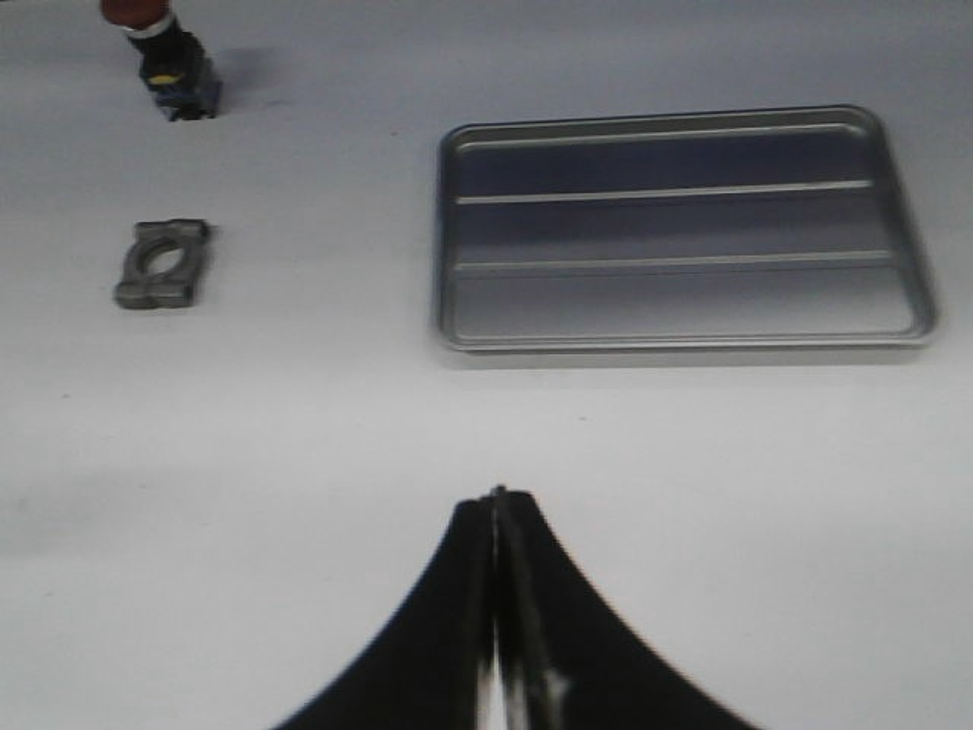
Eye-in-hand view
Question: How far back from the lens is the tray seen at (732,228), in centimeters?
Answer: Around 36.7 centimeters.

